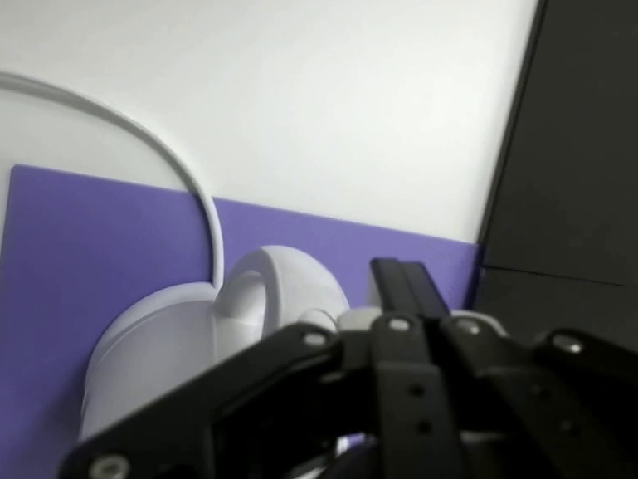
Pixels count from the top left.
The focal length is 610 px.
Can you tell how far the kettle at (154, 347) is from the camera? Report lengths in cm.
Roughly 30.0 centimetres.
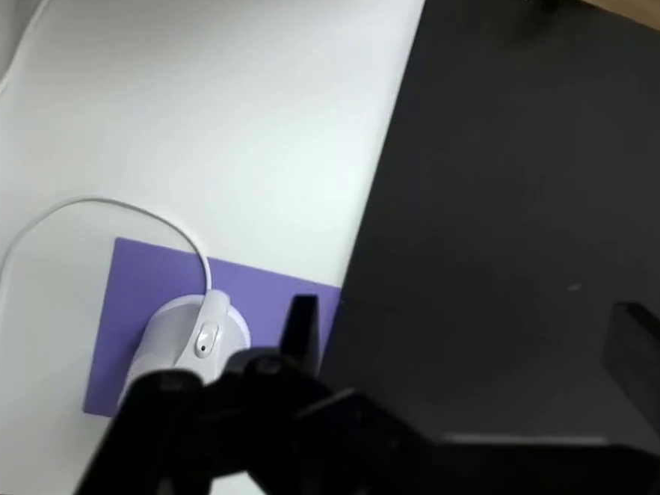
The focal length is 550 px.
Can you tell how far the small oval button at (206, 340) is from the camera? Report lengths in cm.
Roughly 55.9 centimetres.
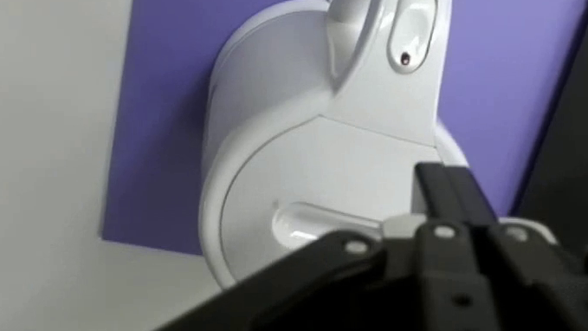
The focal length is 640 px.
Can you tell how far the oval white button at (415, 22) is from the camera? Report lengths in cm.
Roughly 24.6 centimetres.
